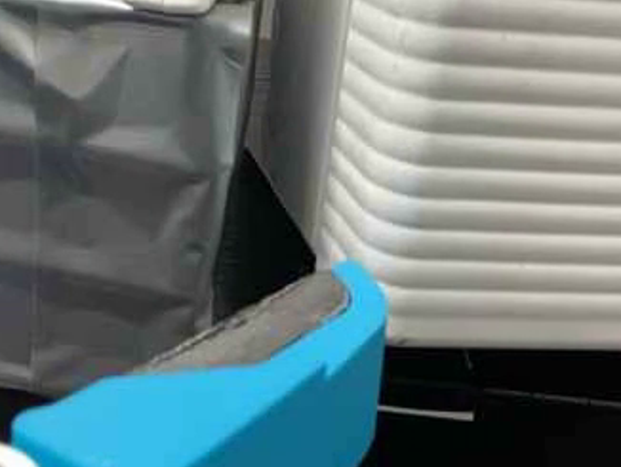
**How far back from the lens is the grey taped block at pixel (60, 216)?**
~204 mm

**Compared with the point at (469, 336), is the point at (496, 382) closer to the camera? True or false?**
False

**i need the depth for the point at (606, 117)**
~184 mm

